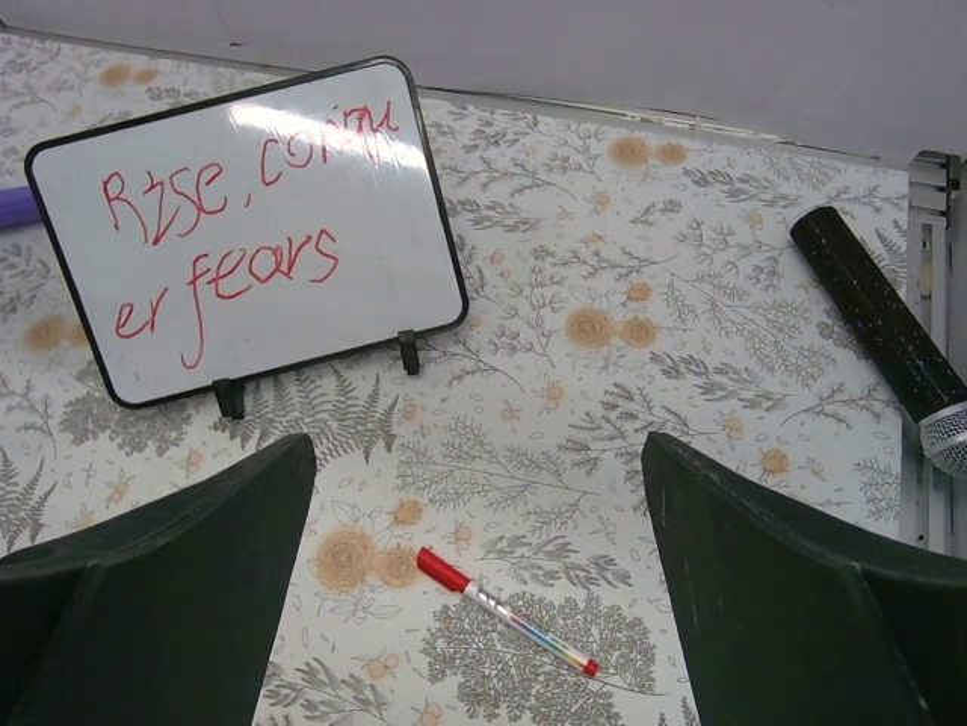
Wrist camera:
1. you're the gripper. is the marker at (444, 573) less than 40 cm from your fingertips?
Yep
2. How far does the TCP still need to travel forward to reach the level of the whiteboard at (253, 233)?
29.2 cm
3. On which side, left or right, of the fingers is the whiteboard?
Left
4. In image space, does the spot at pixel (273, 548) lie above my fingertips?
Nope
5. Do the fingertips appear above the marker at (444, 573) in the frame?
Yep
